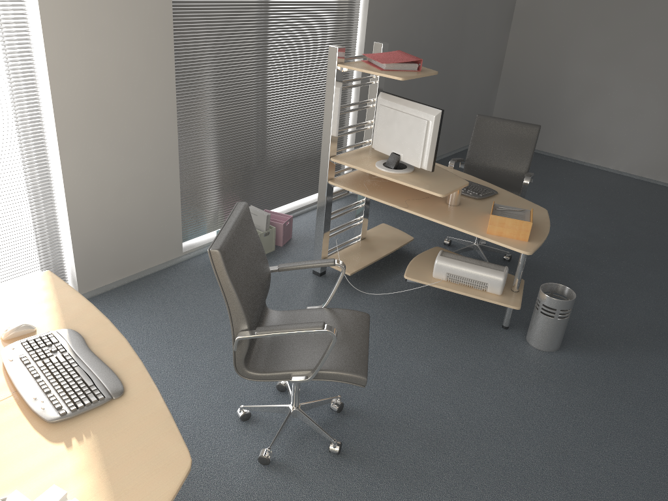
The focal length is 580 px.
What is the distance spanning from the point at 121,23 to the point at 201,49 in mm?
646

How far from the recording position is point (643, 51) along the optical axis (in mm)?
6400

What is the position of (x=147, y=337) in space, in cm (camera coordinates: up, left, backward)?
(-50, 108, -334)

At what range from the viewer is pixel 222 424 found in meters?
2.78

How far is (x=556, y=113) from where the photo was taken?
7190mm

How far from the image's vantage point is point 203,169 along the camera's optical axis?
416 centimetres

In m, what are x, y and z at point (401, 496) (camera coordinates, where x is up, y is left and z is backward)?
(-1.06, -0.29, -2.49)

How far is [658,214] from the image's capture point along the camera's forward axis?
582 cm

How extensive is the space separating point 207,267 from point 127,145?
1036 millimetres

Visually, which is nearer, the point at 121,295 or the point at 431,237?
the point at 121,295

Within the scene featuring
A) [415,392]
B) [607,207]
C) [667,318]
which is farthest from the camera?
[607,207]

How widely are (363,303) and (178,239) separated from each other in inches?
54.8

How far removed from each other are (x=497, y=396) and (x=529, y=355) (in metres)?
0.49

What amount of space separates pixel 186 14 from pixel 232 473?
2723mm

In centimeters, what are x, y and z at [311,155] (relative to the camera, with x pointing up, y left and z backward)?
(83, 20, -508)

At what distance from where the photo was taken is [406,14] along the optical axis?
5.35 meters

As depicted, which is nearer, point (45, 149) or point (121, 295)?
point (45, 149)

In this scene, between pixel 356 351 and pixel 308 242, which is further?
pixel 308 242

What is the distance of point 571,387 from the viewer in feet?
10.7

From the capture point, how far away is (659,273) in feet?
15.2

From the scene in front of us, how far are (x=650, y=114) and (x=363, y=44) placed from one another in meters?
3.67

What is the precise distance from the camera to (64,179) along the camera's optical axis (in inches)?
129

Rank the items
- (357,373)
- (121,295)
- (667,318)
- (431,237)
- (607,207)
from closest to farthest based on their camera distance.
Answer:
(357,373)
(121,295)
(667,318)
(431,237)
(607,207)
